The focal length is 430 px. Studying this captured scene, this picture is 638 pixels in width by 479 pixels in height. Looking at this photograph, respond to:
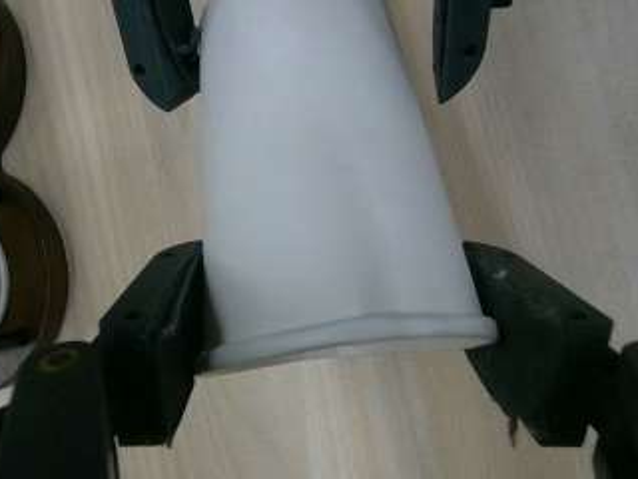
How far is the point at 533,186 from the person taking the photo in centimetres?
15.2

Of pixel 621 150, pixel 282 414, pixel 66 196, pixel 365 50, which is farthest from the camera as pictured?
pixel 66 196

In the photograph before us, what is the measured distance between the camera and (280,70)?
7.6cm

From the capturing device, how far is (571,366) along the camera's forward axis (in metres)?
0.06

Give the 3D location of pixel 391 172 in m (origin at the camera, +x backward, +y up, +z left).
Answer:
(-0.072, 0.011, -0.012)

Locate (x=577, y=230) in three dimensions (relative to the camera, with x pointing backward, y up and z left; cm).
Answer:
(-14.9, 0.3, -8.6)

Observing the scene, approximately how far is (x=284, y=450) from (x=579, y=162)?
149 millimetres

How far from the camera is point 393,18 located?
0.16 metres

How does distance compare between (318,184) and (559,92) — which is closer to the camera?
(318,184)

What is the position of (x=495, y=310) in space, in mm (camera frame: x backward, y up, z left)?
(-77, -12, -31)

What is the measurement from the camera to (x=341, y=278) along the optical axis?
64 millimetres

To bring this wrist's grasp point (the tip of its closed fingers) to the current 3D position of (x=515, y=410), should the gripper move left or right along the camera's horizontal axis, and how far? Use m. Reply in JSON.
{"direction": "right", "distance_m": 0.028}

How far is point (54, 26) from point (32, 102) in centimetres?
3.6

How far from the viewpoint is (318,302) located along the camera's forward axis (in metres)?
0.06

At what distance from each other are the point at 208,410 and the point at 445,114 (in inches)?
5.81

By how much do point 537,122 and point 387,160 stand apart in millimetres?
105

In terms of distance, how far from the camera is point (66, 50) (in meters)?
0.19

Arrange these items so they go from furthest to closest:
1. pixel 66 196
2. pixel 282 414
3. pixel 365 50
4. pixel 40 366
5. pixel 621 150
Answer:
pixel 66 196 → pixel 282 414 → pixel 621 150 → pixel 365 50 → pixel 40 366

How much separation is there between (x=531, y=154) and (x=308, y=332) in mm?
126

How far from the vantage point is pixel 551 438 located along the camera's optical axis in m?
0.07

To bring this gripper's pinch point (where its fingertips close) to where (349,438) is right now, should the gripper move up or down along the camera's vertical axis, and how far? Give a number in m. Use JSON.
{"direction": "down", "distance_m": 0.067}

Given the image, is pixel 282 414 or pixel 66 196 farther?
pixel 66 196

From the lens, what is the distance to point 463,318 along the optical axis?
0.217 feet

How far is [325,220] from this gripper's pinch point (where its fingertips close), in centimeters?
4.8

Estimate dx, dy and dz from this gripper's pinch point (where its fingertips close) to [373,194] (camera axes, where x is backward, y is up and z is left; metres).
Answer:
(0.044, 0.015, -0.005)

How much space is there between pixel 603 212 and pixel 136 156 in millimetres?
179
